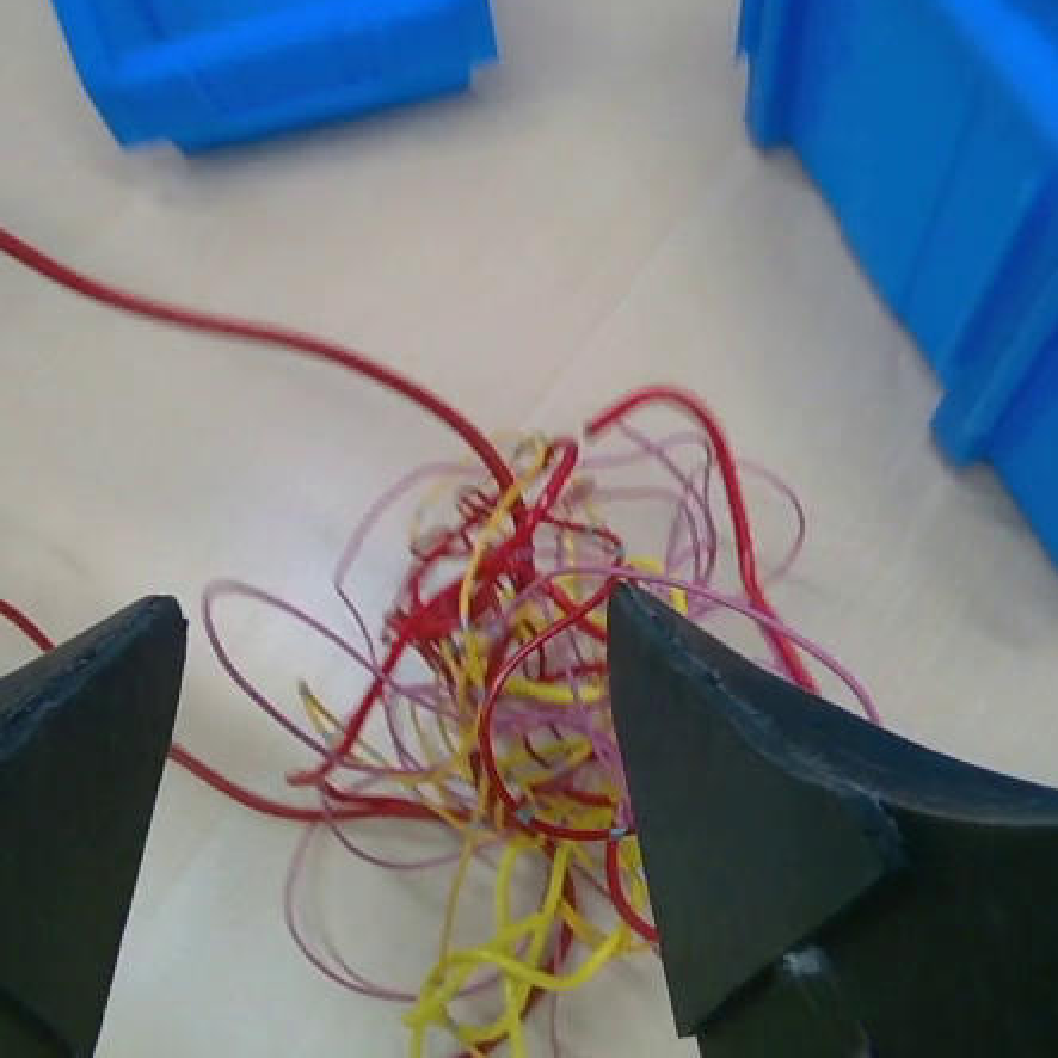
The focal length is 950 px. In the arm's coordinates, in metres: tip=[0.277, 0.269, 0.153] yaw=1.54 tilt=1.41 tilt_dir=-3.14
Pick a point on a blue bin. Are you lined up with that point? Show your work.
Blue bin: pixel (970, 72)
Going straight down, the gripper lands at: (490, 771)
Gap right in the picture ≈ 0.127 m
Gap up in the picture ≈ 0.128 m
Picture right, in the arm's axes = (cos(yaw), sin(yaw)) = (cos(1.54), sin(1.54)) = (0.031, 1.000)
Picture up, in the arm's axes = (-sin(yaw), cos(yaw)) = (-1.000, 0.031)
Move = gap right × picture right + gap up × picture up = 0.127 × (0.031, 1.000) + 0.128 × (-1.000, 0.031) = (-0.124, 0.131) m
Goal = tip + move = (0.277, 0.269) + (-0.124, 0.131) = (0.153, 0.400) m
Distance to move = √((-0.124)² + 0.131²) = 0.180 m
Lined up (within 0.02 m)? 0.180 ≥ 0.02, so no
